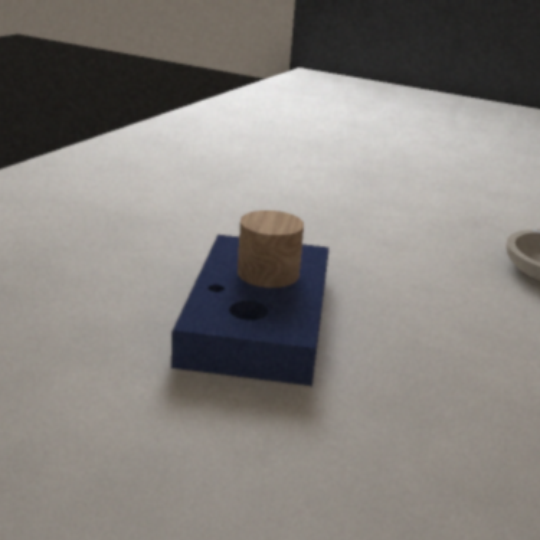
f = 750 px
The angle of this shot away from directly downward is 64°.
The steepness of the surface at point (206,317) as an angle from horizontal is 0°.
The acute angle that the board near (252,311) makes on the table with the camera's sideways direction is 83°.
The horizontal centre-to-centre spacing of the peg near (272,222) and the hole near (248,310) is 3.6 centimeters.
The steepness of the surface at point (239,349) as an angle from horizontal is 90°.
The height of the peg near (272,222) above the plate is 2.4 centimeters.
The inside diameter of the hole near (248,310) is 1.6 centimeters.
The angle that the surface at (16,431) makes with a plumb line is 90°.
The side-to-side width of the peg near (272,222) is 2.7 centimeters.
